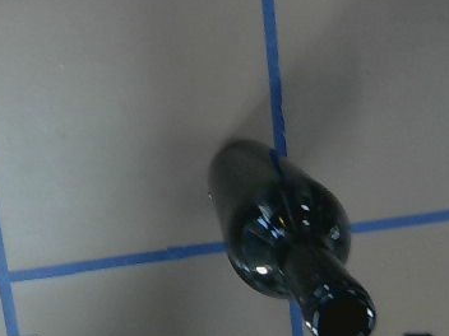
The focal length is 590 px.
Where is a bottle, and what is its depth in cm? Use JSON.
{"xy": [287, 232], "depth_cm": 31.1}
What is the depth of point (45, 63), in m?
0.456
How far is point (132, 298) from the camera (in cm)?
49.3
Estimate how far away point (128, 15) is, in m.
0.452
